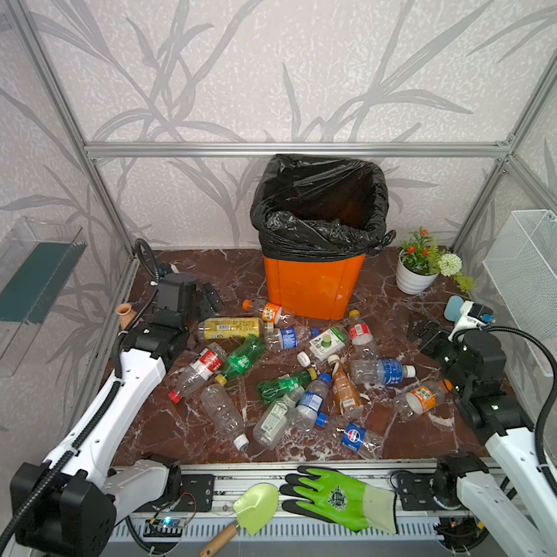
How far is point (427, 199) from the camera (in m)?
1.124
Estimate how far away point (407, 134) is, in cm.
95.4
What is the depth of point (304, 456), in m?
0.803
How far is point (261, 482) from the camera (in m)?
0.770
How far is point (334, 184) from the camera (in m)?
0.946
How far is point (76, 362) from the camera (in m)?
0.955
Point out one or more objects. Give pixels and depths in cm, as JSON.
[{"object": "crushed Pepsi bottle front", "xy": [360, 440], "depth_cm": 77.3}, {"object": "green work glove", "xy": [332, 495], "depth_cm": 73.1}, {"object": "black bin liner bag", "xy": [303, 208], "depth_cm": 102.7}, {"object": "blue cap water bottle", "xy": [305, 414], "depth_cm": 81.8}, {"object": "orange trash bin", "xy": [311, 289], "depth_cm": 105.9}, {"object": "white pot with flowers", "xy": [421, 260], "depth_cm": 100.5}]
